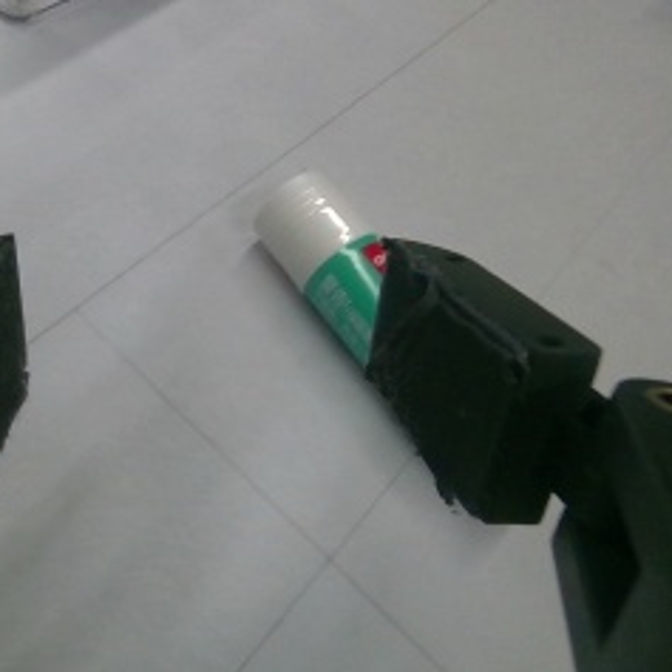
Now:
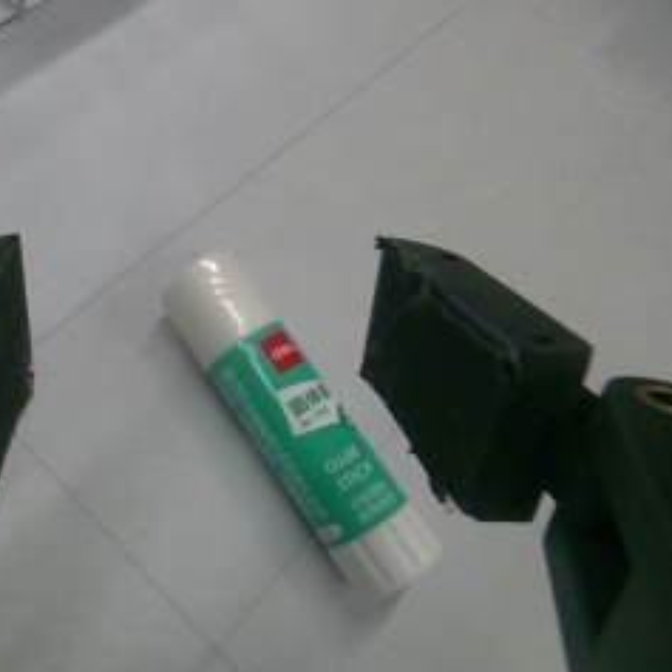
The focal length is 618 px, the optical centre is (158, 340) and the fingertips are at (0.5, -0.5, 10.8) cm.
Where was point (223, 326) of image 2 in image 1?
[322, 236]
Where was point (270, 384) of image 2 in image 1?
[374, 287]
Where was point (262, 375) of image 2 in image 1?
[366, 278]
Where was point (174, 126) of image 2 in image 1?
[252, 79]
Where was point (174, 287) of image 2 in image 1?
[266, 209]
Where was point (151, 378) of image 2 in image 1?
[244, 298]
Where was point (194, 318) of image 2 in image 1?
[288, 236]
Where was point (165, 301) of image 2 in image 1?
[258, 226]
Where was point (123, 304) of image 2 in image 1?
[212, 235]
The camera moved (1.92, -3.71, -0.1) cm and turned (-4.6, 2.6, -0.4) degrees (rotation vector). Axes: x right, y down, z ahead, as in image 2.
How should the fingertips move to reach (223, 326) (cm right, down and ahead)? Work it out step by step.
Match in image 1: (322, 236)
Lens distortion: small
With the camera's turn undone = (322, 236) rotated by (4.6, -2.6, 0.4) degrees = (296, 187)
Parallax in y = 187 - 326 = -139 px
Pixels from centre = 187 - 340 = -153 px
Depth = (focal length * move down - pixels from centre * move ahead) / parallax = (618 * (-3.71) - (-153) * (-0.1)) / (-139) = (-2292.78 - 15.3) / (-139) = -2308.08 / (-139) = 16.6 cm
Right of the camera = (x - centre x) * depth / focal length = (223 - 158) * 16.6 / 618 = 1.7 cm
Down from the camera = (y - centre y) * depth / focal length = (326 - 340) * 16.6 / 618 = -0.4 cm
From the fingertips = (right, down, depth) - fingertips = (1.7, -0.4, 16.6) - (0.5, -0.5, 10.8) = (1.2, 0.1, 5.8) cm
Would the fingertips close on that exact spot? no
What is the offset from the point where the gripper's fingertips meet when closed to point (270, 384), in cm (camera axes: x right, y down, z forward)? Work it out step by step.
Match in image 1: (374, 287)
Lens distortion: small
With the camera's turn undone = (374, 287) rotated by (4.6, -2.6, 0.4) degrees = (346, 239)
Parallax in y = 239 - 384 = -145 px
Pixels from centre = 239 - 340 = -101 px
Depth = (focal length * move down - pixels from centre * move ahead) / parallax = (618 * (-3.71) - (-101) * (-0.1)) / (-145) = (-2292.78 - 10.1) / (-145) = -2302.88 / (-145) = 15.9 cm
Right of the camera = (x - centre x) * depth / focal length = (270 - 158) * 15.9 / 618 = 2.9 cm
Down from the camera = (y - centre y) * depth / focal length = (384 - 340) * 15.9 / 618 = 1.1 cm
From the fingertips = (right, down, depth) - fingertips = (2.9, 1.1, 15.9) - (0.5, -0.5, 10.8) = (2.4, 1.6, 5.1) cm
Would the fingertips close on that exact spot? no
